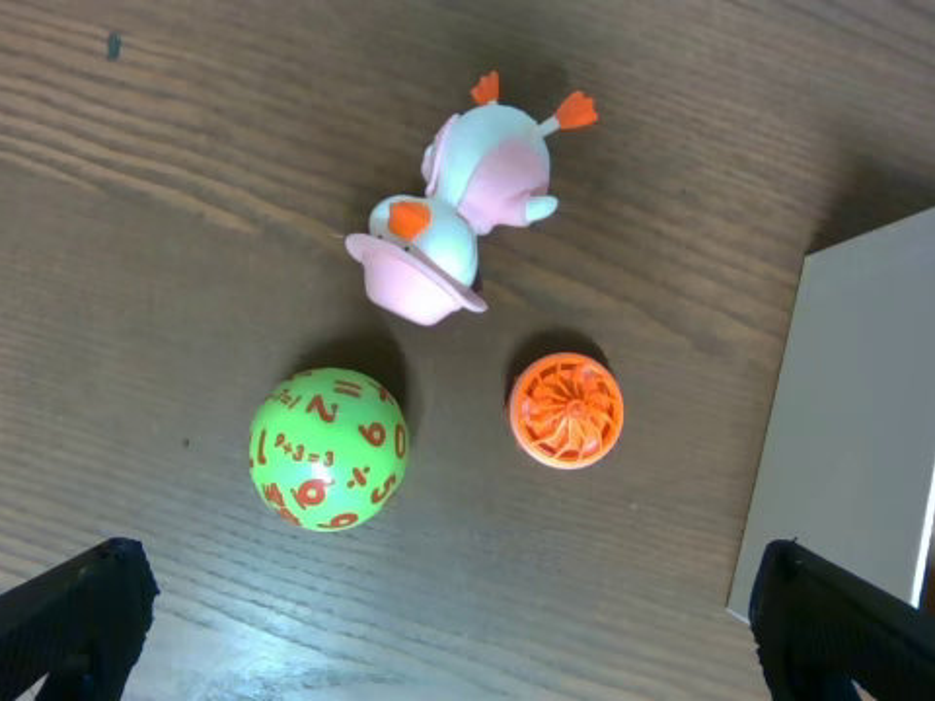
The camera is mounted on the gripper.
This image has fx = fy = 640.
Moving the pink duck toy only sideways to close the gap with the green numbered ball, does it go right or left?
left
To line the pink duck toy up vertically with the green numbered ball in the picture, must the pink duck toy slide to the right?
no
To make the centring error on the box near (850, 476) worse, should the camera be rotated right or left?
left
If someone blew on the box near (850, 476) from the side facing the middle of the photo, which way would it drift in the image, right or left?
right
